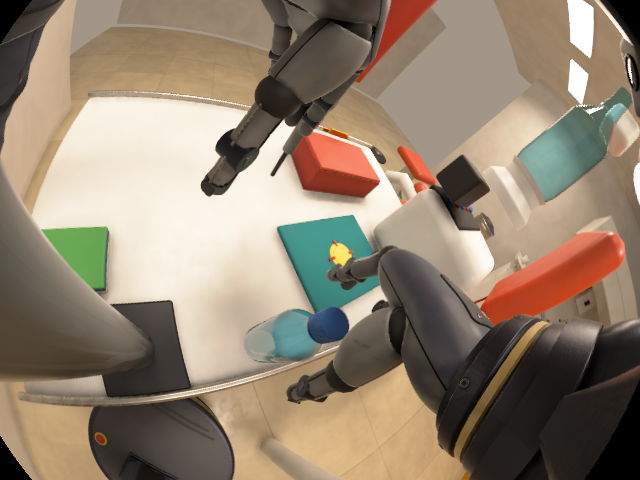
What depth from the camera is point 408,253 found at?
122 millimetres

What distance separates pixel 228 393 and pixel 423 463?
64.62 inches

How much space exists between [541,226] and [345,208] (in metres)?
3.609

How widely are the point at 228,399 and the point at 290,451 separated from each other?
35.9 cm

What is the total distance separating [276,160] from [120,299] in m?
0.429

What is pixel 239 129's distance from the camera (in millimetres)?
92

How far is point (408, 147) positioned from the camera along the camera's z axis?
14.342ft

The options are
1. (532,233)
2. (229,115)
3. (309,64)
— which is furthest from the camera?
(532,233)

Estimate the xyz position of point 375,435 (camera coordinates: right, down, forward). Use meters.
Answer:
(0.348, 1.226, 1.013)

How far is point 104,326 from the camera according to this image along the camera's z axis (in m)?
0.062

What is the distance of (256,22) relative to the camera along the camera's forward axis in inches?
107.68

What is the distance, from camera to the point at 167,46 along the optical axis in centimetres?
174.8

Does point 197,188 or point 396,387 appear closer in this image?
point 197,188

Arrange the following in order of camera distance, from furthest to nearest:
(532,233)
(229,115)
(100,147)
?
(532,233)
(229,115)
(100,147)

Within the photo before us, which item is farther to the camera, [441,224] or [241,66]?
[241,66]

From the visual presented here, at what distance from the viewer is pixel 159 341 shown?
0.691 ft

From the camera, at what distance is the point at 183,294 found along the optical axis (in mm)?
265

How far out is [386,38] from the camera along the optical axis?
15.8 centimetres

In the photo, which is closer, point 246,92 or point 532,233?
point 246,92

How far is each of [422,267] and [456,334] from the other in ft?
0.149

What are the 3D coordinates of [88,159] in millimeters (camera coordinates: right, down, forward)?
(-420, -146, 235)

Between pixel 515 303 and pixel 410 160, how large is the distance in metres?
1.883

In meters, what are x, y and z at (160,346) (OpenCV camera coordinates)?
(-0.197, 0.131, 0.208)
